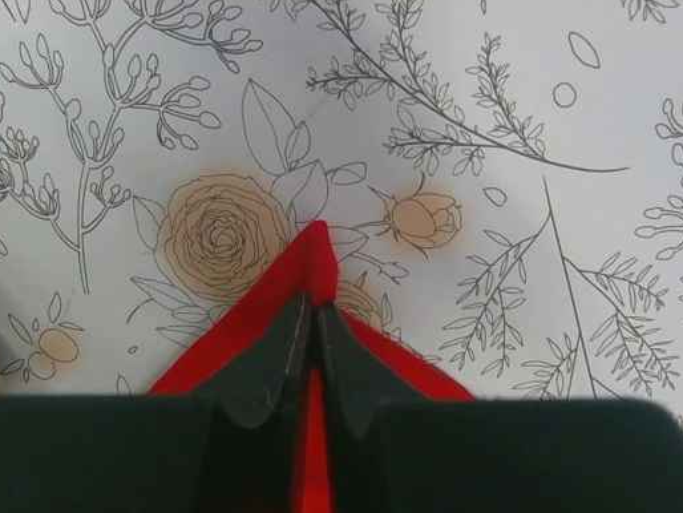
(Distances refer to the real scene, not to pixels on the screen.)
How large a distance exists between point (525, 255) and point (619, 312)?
0.110 ft

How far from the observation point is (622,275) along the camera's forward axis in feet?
0.492

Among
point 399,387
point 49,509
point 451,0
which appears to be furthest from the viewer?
point 451,0

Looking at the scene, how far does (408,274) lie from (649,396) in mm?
84

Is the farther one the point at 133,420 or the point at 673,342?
the point at 673,342

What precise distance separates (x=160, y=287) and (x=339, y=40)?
0.283 feet

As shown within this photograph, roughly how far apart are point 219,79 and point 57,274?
0.076m

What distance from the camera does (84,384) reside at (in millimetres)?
163

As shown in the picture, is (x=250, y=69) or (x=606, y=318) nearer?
(x=250, y=69)

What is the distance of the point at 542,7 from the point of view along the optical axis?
128mm

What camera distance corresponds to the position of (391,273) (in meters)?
0.150

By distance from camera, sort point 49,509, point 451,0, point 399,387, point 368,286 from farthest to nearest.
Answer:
point 368,286, point 451,0, point 399,387, point 49,509

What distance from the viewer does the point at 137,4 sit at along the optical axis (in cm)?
12.8

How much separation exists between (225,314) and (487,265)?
3.04 inches

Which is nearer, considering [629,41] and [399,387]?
[399,387]

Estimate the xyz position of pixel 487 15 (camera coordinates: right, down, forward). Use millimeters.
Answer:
(36, -60, 129)

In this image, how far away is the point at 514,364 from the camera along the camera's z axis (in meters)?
0.159

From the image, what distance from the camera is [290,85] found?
134mm

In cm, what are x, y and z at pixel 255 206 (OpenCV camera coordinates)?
(-2.4, -1.4, 14.5)

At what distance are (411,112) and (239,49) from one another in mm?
47

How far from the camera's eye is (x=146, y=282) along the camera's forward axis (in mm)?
152

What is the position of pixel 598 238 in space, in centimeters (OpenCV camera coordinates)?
(7.1, -0.5, 14.7)

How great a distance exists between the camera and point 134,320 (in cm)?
15.6
